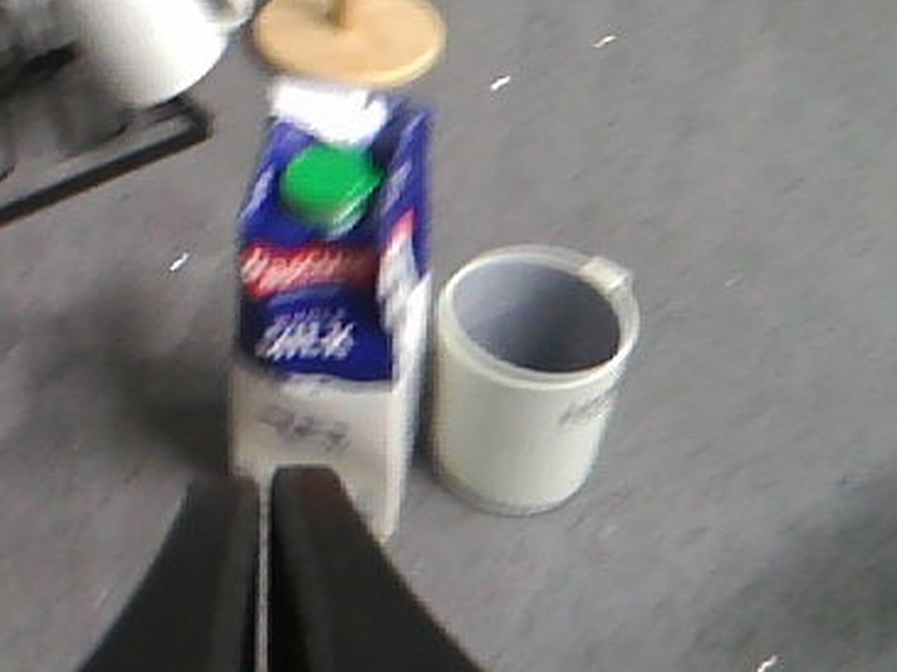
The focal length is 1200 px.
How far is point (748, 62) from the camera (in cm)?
80.8
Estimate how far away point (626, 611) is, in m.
0.52
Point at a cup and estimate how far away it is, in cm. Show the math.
Location: (535, 322)
Edge pixels: (532, 512), (538, 247)
Size in pixels = √((538 − 532)² + (512 − 247)²) = 265 px
Physical size ≈ 12.1 cm
Distance = focal length × physical size / size in pixels = 1200 × 12.1 / 265 = 54.8 cm
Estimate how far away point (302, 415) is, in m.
0.49
